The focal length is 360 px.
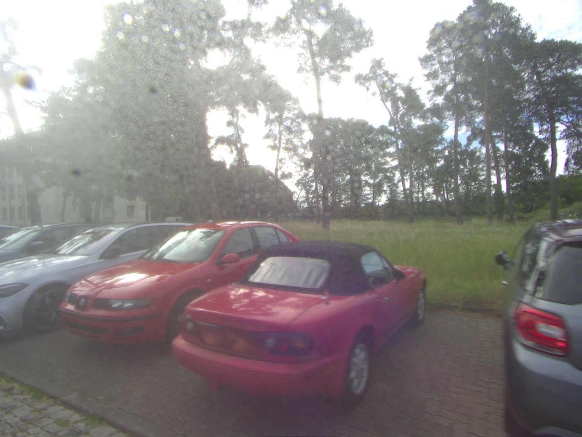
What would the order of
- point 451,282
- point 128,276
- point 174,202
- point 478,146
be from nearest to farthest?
point 128,276 < point 451,282 < point 174,202 < point 478,146

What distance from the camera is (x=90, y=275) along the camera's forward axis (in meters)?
4.79

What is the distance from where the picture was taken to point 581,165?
116 ft

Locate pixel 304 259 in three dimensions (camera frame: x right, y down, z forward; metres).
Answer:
(0.13, 0.39, 3.55)

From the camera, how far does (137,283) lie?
4.16 meters

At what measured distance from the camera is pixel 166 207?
2772 cm

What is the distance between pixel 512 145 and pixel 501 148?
13.3 ft

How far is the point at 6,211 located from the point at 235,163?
69207 millimetres

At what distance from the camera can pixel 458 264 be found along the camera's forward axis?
878 cm

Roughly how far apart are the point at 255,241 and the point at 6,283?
333 cm

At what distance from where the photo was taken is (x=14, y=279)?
4.85m

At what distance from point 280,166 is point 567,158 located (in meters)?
36.4

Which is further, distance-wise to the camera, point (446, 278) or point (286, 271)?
point (446, 278)

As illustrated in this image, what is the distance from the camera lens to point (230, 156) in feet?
49.3

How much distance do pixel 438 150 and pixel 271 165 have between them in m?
25.4

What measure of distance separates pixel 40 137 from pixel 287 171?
34.8m

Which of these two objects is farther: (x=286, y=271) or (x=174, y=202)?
(x=174, y=202)

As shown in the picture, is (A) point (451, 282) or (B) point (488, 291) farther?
(A) point (451, 282)

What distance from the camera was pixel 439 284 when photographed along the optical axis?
245 inches

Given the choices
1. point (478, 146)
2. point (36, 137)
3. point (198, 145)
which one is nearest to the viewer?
point (198, 145)

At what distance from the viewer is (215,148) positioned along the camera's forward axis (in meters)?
14.7

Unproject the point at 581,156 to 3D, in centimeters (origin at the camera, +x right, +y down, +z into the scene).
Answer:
(2908, -594, 3545)

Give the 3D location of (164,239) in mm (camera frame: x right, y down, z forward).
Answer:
(-2047, 328, 5796)
